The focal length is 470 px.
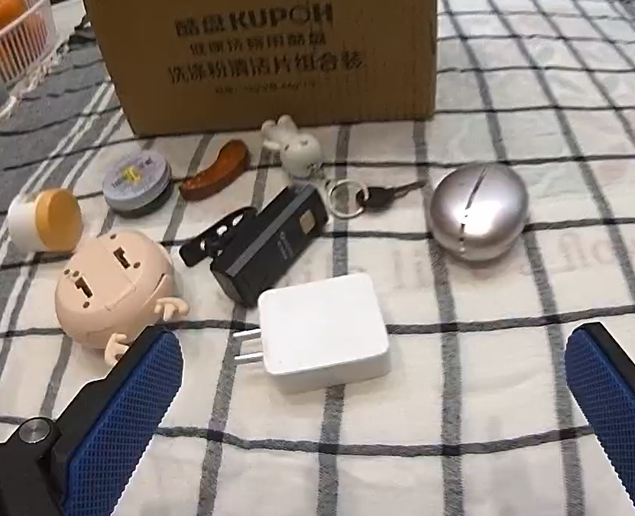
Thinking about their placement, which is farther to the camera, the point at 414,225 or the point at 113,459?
the point at 414,225

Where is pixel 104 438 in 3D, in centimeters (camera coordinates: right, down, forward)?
(-4.1, 3.5, 7.9)

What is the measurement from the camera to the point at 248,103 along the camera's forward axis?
0.31 metres

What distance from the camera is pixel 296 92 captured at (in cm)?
30.0

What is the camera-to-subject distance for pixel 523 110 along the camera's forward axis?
308mm

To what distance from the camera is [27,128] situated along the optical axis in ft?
1.31

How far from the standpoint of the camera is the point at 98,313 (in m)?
0.21

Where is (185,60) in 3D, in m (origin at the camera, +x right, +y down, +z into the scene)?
(-0.091, -0.127, 0.284)

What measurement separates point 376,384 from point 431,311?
0.05 m

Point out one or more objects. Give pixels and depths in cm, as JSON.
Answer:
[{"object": "key", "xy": [365, 196], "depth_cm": 27.3}, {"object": "cardboard box", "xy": [273, 27], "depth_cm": 26.0}, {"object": "checked tablecloth", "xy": [518, 433], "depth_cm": 17.9}, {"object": "white charger", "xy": [325, 333], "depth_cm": 20.1}, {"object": "black adapter", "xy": [271, 245], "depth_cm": 23.6}]

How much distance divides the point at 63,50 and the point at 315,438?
0.58 metres

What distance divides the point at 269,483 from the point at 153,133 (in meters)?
0.27

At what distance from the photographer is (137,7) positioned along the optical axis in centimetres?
25.2

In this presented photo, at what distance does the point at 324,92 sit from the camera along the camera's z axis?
0.976 ft

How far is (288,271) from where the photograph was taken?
0.25m

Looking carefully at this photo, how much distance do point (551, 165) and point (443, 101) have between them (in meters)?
0.10

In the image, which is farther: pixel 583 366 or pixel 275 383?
pixel 275 383

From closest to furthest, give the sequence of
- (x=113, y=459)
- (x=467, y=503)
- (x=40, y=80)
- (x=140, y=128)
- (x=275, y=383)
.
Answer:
(x=113, y=459)
(x=467, y=503)
(x=275, y=383)
(x=140, y=128)
(x=40, y=80)
